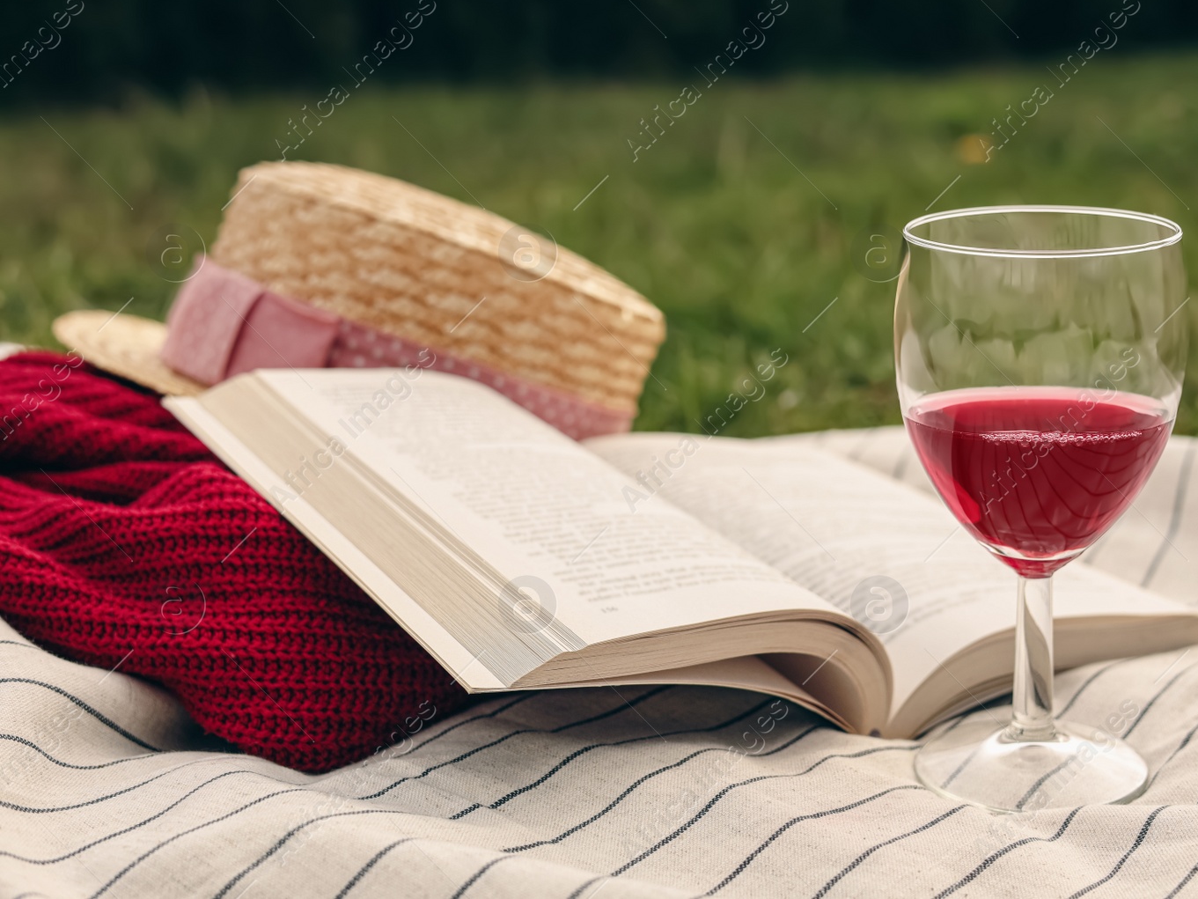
What is the length of the glass foot base at its widest or tallest, whichever is longer?
(A) 6.3 cm
(B) 12.5 cm
(A) 6.3 cm
Jaw opening for the wine glass?
(A) 12.3 cm
(B) 3.3 cm
(C) 6.4 cm
(C) 6.4 cm
What's the physical length of the pink ribbon band on hat at pixel <321, 337>?
(A) 45.9 cm
(B) 27.3 cm
(C) 16.3 cm
(C) 16.3 cm
How far does the camera sit from the open book?
(A) 55.6 cm
(B) 107.3 cm
(C) 207.2 cm
(A) 55.6 cm
depth check: the wine glass vs the straw hat at pixel <400, 293>, which is farther
(A) the straw hat
(B) the wine glass
(A) the straw hat
Give me the depth of the pink ribbon band on hat at pixel <321, 337>.
(A) 69.3 cm
(B) 34.5 cm
(A) 69.3 cm
